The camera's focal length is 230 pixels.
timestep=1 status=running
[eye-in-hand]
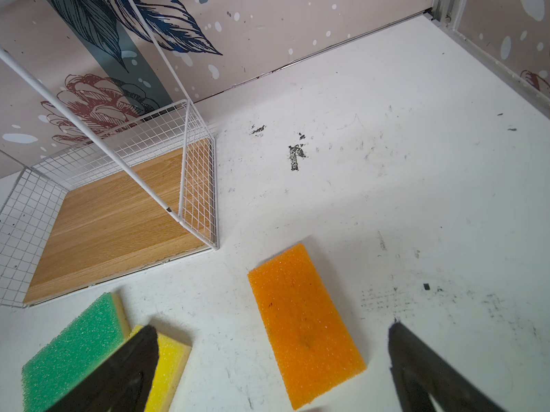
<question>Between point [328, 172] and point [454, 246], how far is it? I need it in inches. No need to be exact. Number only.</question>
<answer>6</answer>
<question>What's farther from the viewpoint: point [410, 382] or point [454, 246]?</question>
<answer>point [454, 246]</answer>
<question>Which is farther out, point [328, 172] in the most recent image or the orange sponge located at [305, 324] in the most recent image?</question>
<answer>point [328, 172] in the most recent image</answer>
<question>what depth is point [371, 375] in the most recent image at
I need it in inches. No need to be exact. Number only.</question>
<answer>8</answer>
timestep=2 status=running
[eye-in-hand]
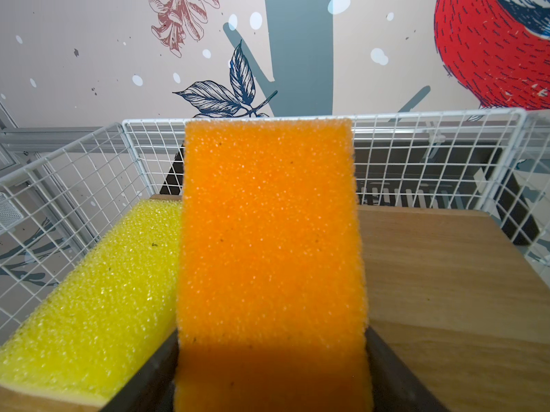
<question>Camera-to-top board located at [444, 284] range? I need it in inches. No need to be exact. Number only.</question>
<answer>5</answer>
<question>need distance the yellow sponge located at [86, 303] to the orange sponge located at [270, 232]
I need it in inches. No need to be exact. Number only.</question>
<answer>4</answer>
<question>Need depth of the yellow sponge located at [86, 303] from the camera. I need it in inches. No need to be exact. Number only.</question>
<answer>5</answer>
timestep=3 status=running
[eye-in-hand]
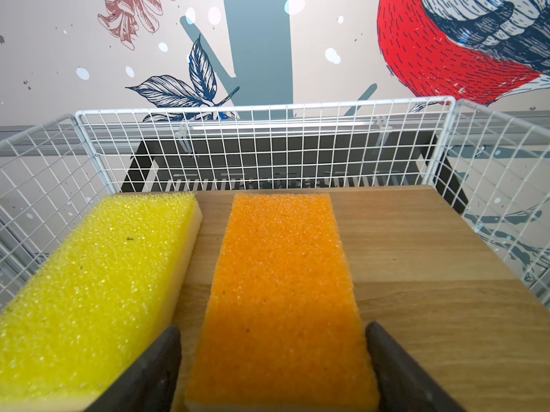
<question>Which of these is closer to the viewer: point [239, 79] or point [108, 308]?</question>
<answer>point [108, 308]</answer>
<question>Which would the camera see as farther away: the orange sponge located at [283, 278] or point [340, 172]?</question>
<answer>point [340, 172]</answer>
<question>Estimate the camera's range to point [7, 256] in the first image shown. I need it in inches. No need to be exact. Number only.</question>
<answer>16</answer>
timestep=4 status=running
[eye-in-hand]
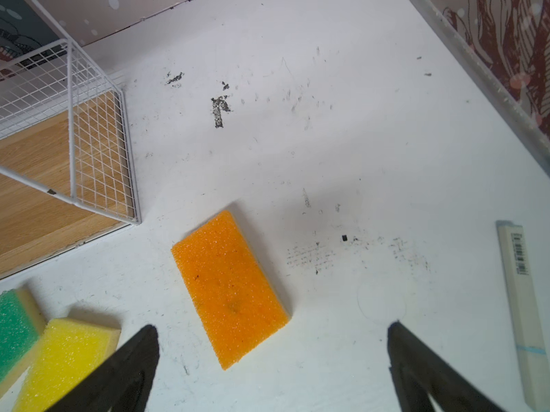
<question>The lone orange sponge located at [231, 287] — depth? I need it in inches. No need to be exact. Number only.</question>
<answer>8</answer>
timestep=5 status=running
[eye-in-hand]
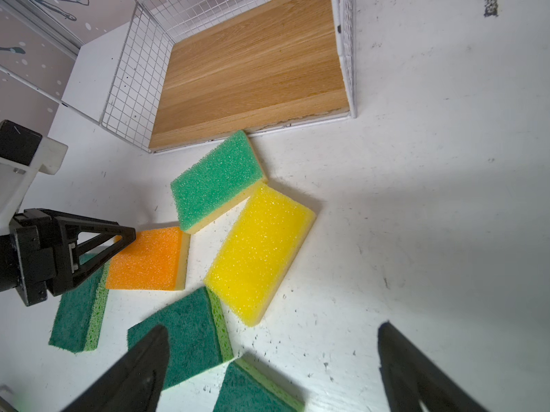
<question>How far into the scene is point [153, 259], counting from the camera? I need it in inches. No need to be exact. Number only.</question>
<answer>11</answer>
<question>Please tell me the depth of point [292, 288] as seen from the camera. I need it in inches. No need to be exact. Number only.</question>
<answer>9</answer>
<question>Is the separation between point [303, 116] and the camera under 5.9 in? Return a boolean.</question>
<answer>False</answer>
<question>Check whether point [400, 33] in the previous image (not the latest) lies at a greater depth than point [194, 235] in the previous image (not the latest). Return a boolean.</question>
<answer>True</answer>
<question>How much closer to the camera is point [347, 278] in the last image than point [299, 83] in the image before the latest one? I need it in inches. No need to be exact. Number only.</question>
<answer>3</answer>
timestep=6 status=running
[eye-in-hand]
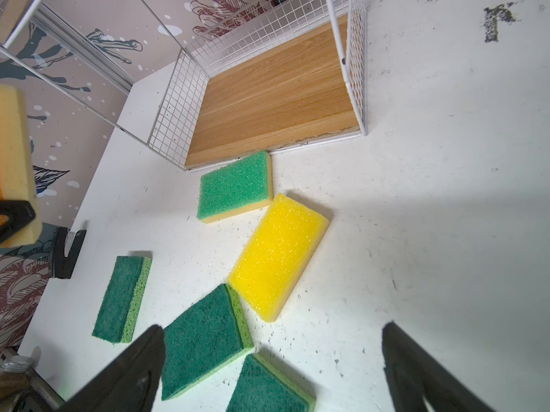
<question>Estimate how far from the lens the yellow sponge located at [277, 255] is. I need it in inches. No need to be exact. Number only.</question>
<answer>10</answer>
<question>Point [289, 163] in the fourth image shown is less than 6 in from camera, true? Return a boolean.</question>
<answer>False</answer>
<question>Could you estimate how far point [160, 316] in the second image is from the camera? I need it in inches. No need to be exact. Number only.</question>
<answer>4</answer>
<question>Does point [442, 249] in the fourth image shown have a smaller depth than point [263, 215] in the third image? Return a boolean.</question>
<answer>False</answer>
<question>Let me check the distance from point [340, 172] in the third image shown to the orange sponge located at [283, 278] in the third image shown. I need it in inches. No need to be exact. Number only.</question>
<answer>10</answer>
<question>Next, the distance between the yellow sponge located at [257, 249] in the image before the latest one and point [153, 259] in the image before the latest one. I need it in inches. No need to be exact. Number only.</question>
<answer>6</answer>
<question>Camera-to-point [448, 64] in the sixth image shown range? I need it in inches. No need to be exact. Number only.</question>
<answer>10</answer>
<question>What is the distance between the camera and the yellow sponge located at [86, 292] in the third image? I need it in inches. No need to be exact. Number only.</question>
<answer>4</answer>
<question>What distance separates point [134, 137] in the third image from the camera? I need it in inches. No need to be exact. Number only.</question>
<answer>13</answer>
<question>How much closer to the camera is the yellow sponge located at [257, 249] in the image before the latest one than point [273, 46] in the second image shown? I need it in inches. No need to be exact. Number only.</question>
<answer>3</answer>
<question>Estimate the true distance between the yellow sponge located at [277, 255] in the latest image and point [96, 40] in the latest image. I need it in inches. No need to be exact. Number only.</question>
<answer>32</answer>
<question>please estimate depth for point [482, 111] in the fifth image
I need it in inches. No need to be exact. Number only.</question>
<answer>8</answer>
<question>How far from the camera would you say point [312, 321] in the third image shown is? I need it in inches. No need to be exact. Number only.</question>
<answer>4</answer>
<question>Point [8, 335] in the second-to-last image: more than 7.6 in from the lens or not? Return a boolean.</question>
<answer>True</answer>
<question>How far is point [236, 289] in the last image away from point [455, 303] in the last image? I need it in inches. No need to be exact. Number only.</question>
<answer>8</answer>
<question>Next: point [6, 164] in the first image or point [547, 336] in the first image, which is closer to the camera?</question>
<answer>point [547, 336] in the first image</answer>
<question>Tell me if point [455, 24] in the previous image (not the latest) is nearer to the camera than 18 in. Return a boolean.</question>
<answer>True</answer>
